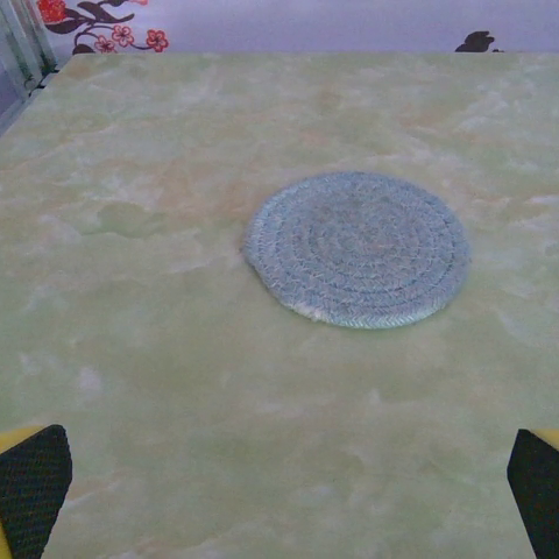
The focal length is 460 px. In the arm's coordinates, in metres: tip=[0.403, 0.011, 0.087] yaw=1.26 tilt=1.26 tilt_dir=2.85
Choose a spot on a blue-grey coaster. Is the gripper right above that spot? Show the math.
Blue-grey coaster: at (353, 249)
Going straight down, the gripper lands at: (294, 521)
Error right in the picture ≈ 0.028 m
Error up in the picture ≈ 0.121 m
Picture right, in the arm's axes = (cos(yaw), sin(yaw)) = (cos(1.26), sin(1.26)) = (0.306, 0.952)
Picture up, in the arm's axes = (-sin(yaw), cos(yaw)) = (-0.952, 0.306)
Move = error right × picture right + error up × picture up = 0.028 × (0.306, 0.952) + 0.121 × (-0.952, 0.306) = (-0.107, 0.064) m
Goal = tip + move = (0.403, 0.011) + (-0.107, 0.064) = (0.296, 0.075) m
Distance to move = √((-0.107)² + 0.064²) = 0.125 m
Lined up (within 0.02 m)? 0.125 ≥ 0.02, so no
